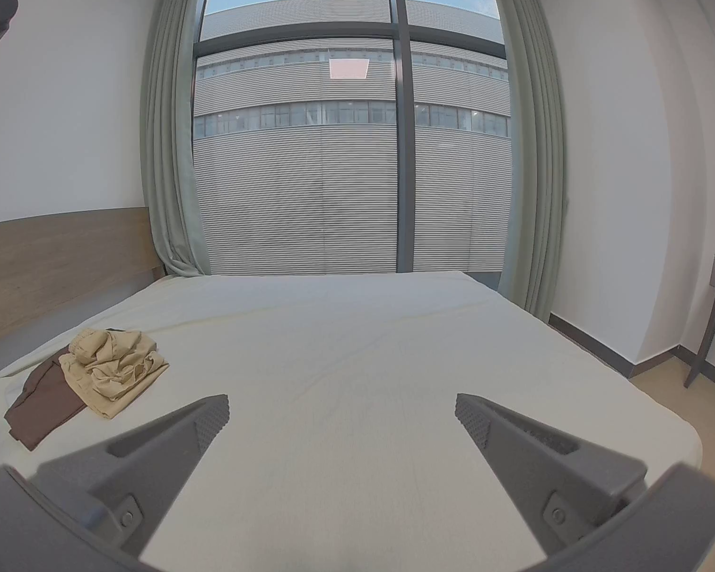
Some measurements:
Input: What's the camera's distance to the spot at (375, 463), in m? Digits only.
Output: 0.353
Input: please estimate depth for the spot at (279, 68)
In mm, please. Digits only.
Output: 1176
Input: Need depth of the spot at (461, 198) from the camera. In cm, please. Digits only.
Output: 144.3
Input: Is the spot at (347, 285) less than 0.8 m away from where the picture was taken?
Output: no
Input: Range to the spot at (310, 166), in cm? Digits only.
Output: 140.8
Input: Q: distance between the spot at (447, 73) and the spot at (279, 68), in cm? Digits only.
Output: 108.7
